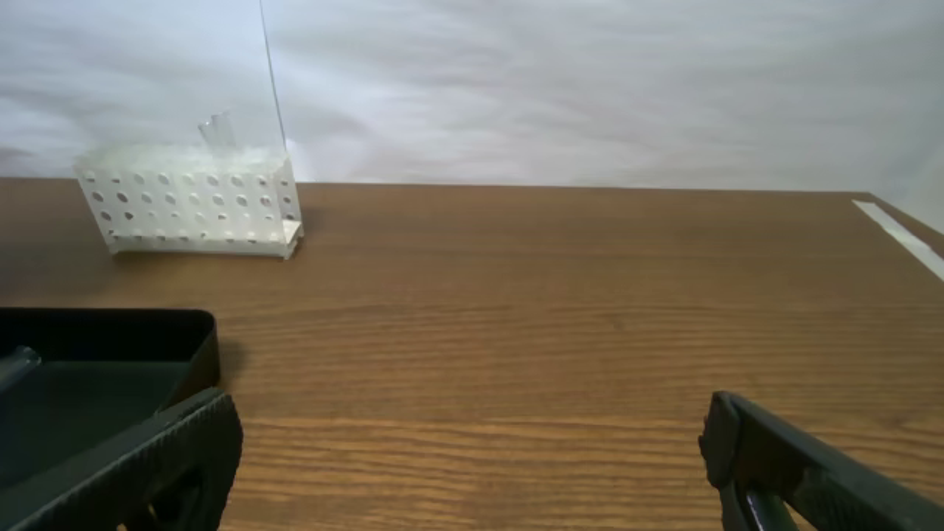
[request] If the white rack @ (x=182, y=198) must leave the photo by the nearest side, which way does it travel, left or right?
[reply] left
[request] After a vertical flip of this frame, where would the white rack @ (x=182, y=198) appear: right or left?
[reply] left
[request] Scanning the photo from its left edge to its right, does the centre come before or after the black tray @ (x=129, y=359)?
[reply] after
